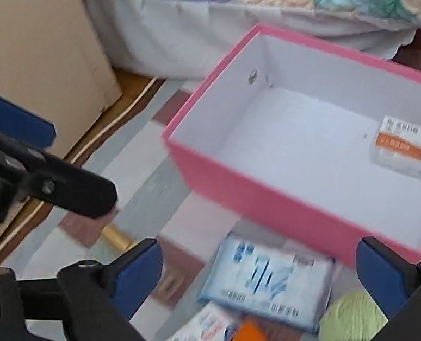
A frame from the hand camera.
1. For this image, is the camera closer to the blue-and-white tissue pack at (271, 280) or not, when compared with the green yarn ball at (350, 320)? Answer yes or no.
No
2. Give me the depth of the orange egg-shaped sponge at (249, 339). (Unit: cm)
I'd estimate 35.6 cm.
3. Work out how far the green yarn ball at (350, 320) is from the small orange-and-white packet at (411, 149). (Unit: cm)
They're about 22.4 cm apart.
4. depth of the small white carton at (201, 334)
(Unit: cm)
Depth: 37.6 cm.
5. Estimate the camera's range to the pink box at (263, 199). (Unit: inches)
I'd estimate 15.1 in.
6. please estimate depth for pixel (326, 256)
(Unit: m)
It's 0.412 m away.
